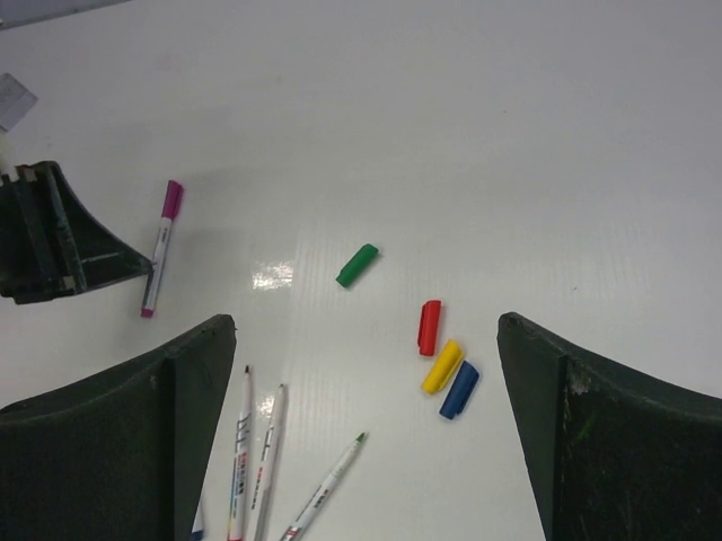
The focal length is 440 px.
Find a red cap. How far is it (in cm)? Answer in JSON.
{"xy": [432, 309], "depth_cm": 33.3}
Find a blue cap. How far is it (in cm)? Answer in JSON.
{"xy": [467, 377], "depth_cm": 31.2}
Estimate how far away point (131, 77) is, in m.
0.534
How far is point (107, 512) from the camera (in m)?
0.079
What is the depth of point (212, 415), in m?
0.129
